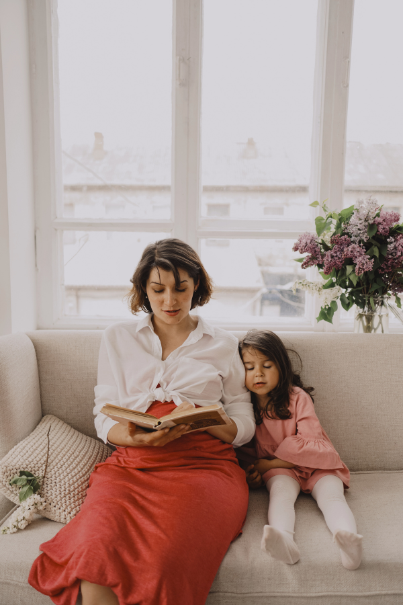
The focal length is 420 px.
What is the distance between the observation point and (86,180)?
88.0 inches

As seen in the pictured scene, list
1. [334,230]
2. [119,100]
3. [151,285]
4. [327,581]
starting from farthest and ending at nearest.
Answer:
[119,100] → [334,230] → [151,285] → [327,581]

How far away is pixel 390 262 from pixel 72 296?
5.27 ft

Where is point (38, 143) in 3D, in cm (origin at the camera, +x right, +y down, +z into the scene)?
(-84, -82, 214)

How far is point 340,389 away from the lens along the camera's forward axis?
1.64 m

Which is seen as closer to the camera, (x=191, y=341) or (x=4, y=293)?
(x=191, y=341)

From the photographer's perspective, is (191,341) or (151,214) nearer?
(191,341)

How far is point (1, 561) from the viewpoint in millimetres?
1083

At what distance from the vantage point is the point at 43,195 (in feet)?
7.13

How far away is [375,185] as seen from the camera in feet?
7.38

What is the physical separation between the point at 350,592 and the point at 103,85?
2.36m

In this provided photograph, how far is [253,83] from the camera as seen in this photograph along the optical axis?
86.1 inches

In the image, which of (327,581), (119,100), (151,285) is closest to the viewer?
(327,581)

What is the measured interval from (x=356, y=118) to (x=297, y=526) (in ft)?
6.43

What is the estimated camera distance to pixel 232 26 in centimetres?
214

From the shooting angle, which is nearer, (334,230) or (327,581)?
(327,581)

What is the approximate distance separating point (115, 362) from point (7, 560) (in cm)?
62

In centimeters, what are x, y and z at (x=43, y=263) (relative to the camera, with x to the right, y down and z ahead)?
(-83, -20, 221)

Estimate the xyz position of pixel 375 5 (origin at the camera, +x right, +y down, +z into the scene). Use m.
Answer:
(0.89, -1.53, 2.14)

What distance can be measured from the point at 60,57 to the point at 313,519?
237 cm

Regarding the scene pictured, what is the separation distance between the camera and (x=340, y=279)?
1733mm

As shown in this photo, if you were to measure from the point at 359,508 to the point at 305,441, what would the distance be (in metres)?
0.26

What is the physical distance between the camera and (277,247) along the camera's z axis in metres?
2.27
